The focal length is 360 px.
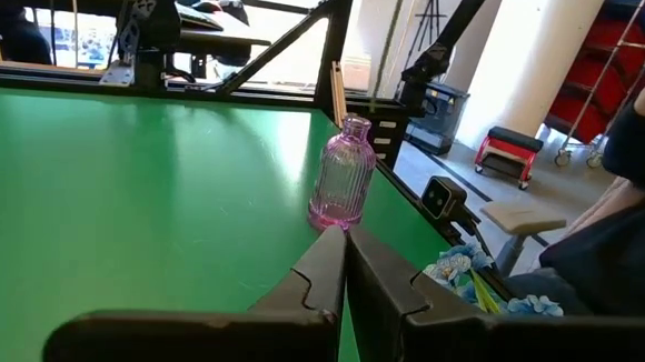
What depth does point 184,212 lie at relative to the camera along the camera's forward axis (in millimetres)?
399

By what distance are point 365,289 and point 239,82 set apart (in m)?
0.704

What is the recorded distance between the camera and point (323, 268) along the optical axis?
2.95 inches

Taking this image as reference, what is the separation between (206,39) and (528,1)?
2911 mm

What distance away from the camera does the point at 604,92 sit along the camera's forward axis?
330.7 cm

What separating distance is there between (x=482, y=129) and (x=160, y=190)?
3380 mm

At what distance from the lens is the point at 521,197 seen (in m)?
2.650

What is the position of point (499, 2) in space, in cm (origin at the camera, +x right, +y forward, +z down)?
(152.1, 310.2, -153.3)

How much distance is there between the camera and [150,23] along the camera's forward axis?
61.3 cm

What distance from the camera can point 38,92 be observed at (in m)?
0.591

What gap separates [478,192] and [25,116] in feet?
8.424

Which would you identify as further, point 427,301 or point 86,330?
point 427,301

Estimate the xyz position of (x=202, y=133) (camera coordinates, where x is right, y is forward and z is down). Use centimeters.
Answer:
(-19.6, 58.3, -7.7)

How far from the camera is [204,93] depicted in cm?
70.6

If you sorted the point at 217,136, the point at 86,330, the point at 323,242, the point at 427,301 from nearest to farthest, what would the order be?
the point at 86,330, the point at 427,301, the point at 323,242, the point at 217,136

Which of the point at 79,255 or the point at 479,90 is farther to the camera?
the point at 479,90

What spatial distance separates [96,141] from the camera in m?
0.492

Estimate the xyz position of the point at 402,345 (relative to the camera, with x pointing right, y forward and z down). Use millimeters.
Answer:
(13, 61, 28)

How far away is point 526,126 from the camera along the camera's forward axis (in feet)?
10.464

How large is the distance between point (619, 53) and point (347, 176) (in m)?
3.951

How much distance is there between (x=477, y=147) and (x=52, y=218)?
3.519 meters

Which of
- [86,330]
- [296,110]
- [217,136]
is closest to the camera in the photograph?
[86,330]
